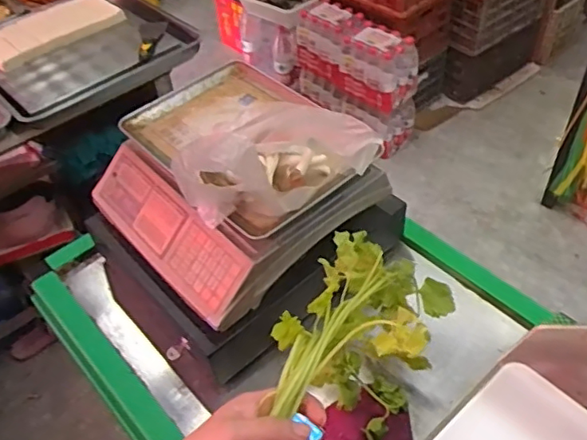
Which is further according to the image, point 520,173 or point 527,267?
point 520,173

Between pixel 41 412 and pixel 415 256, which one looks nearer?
pixel 415 256

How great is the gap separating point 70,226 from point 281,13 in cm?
135.7

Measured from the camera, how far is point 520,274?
202.9 centimetres

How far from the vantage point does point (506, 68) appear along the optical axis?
2.704m

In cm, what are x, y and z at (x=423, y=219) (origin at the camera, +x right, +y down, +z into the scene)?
(52.5, -0.2, 233.2)

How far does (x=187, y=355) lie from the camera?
0.822 meters

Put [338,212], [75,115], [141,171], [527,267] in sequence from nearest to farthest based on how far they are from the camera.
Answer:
[338,212]
[141,171]
[75,115]
[527,267]

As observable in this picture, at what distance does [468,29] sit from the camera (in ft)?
7.576

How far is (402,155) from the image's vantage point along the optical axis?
2563 mm

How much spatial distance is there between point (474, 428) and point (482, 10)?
212.5 centimetres

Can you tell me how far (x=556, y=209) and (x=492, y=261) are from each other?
0.288 metres

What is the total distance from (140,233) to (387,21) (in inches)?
64.77

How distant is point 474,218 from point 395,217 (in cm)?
150.4

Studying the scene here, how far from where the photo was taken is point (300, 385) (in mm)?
458

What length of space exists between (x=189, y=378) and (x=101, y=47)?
970 millimetres

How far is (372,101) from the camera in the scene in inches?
85.87

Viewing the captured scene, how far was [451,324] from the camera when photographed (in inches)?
34.05

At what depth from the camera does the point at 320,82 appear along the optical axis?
2489mm

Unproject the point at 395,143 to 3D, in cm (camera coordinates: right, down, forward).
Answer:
(44.5, -33.1, 250.2)

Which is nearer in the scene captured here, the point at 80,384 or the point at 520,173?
the point at 80,384

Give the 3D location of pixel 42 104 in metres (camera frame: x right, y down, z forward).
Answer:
(-0.560, -0.260, 1.310)

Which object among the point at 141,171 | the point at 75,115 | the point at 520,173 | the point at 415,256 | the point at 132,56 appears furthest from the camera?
the point at 520,173
